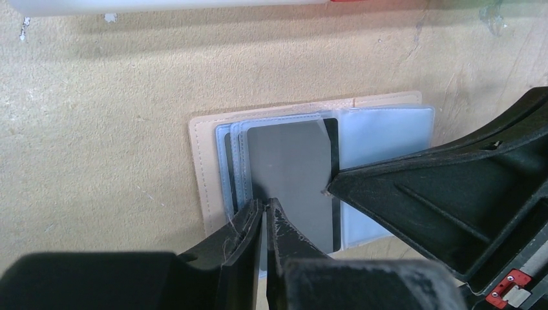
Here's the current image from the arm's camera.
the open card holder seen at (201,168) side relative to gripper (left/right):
left
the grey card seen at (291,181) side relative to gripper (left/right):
right
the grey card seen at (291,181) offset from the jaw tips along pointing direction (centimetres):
1.9
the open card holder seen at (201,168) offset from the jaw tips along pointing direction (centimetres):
1.4
